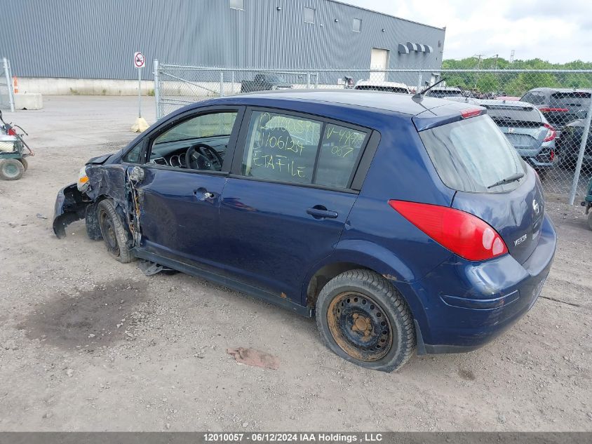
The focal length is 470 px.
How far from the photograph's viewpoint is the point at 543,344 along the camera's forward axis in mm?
3516

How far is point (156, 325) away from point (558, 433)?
2.85 m

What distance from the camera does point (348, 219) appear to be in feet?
9.71

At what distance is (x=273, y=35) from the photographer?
34.2m

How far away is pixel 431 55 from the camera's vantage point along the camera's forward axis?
50427 mm

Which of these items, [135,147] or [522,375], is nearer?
[522,375]

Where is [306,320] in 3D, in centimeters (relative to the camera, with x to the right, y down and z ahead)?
(8, 81, 387)

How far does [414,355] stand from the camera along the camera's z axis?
3361 mm

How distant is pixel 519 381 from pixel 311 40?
36.4m

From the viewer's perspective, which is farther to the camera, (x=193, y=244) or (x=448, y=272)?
(x=193, y=244)

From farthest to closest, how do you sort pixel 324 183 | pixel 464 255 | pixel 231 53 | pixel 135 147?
pixel 231 53 → pixel 135 147 → pixel 324 183 → pixel 464 255

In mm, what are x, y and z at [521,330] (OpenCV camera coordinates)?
(1786, 855, 3713)

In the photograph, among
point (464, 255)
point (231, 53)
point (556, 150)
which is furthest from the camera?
point (231, 53)

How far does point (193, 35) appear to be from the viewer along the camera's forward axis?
3107 centimetres

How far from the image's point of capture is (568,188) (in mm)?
8723

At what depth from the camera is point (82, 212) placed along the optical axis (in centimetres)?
547

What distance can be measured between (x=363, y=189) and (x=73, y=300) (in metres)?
2.81

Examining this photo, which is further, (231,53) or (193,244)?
(231,53)

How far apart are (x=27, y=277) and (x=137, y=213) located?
4.20 ft

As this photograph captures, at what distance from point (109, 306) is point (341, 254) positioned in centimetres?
221

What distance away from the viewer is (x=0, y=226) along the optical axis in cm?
596

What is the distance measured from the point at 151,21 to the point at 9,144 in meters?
24.5

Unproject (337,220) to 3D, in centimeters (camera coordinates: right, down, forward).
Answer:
(26, -1, 301)
